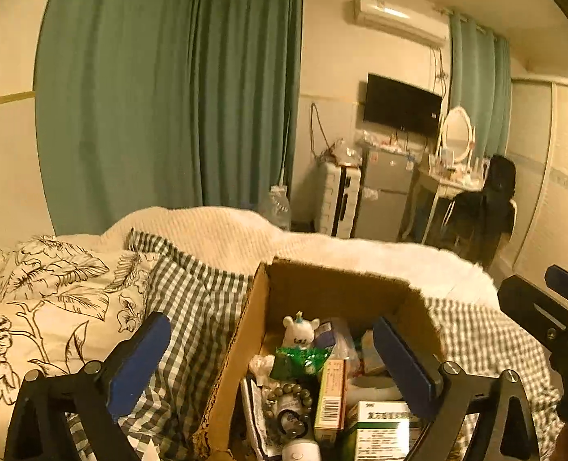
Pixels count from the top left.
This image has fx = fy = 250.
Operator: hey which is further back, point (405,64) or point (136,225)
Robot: point (405,64)
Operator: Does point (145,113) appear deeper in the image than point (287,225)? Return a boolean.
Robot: False
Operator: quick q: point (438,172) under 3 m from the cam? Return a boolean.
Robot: True
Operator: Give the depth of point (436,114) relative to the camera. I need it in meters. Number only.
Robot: 1.76
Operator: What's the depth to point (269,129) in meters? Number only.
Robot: 2.03
